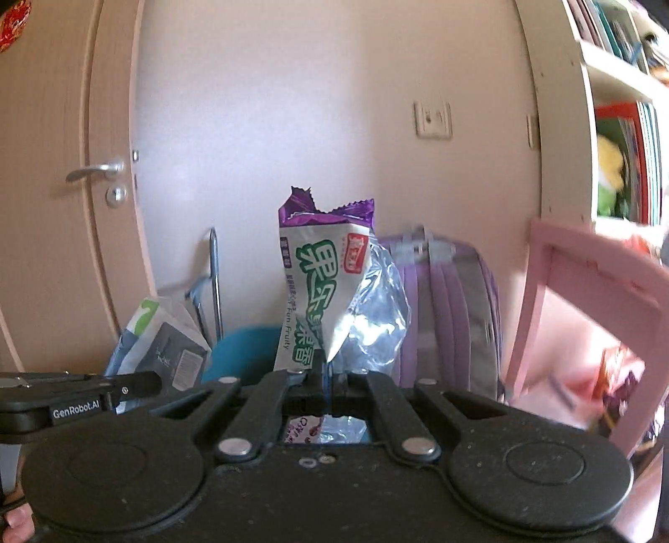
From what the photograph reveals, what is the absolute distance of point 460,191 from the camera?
64.7 cm

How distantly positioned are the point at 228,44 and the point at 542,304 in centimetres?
99.6

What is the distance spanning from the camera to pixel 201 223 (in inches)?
27.81

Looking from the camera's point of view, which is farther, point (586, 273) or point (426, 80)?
point (426, 80)

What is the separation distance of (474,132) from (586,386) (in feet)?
2.884

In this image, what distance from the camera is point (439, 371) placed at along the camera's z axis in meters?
0.570

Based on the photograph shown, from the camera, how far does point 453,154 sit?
0.621 metres

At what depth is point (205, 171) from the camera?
0.665 metres

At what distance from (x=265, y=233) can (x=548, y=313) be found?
31.65 inches

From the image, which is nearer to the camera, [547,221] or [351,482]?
[351,482]

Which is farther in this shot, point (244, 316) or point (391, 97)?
point (244, 316)

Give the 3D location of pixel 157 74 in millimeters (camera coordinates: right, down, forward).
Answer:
(-439, -535, 571)

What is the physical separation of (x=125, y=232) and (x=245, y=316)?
1.217 feet

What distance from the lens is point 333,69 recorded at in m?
0.576

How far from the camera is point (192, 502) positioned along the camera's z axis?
1.52 inches

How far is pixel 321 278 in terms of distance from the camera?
0.405 ft

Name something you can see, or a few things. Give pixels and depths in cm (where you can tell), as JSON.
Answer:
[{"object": "snack bag", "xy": [322, 287], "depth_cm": 12.3}, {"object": "pink chair", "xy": [594, 287], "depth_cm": 43.7}, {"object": "wall socket", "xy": [432, 119], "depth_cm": 59.9}, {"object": "door", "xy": [46, 250]}, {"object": "carton", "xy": [162, 341]}, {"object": "bookshelf", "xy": [555, 126], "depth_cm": 49.4}]

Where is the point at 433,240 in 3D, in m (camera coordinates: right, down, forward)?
(0.221, -0.090, 0.626)
